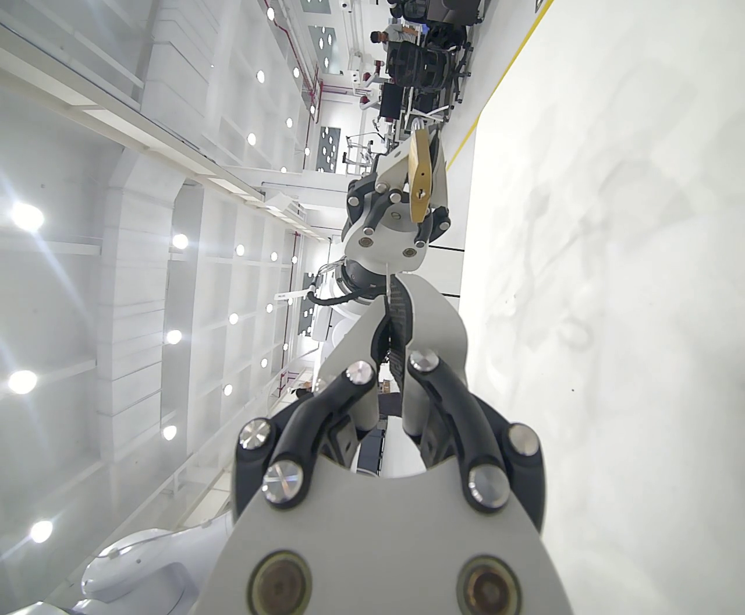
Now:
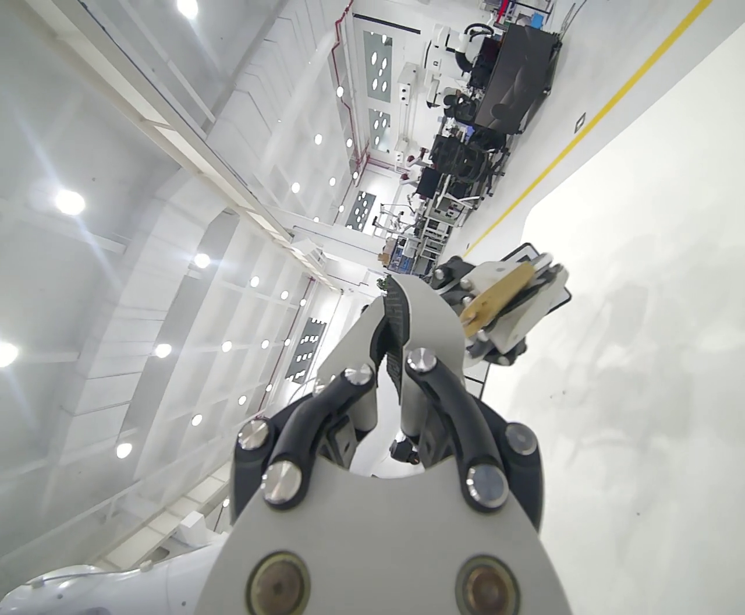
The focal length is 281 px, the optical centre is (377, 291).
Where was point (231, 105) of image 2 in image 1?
[156, 63]
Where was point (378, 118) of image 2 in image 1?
[321, 35]
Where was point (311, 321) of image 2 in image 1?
[308, 276]
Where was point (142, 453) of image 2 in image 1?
[188, 430]
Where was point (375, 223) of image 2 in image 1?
[345, 160]
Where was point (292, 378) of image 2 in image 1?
[305, 333]
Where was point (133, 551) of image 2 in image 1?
[207, 511]
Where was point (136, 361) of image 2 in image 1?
[152, 353]
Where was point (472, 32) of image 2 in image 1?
out of view
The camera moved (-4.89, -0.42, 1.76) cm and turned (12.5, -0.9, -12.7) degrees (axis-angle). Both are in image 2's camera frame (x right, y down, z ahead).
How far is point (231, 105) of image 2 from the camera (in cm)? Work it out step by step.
In image 1: (156, 63)
Lens distortion: too large to triangulate
Depth ≈ 344.1 cm
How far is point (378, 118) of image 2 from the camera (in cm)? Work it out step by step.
In image 1: (321, 35)
Lens distortion: too large to triangulate
Depth ≈ 658.1 cm
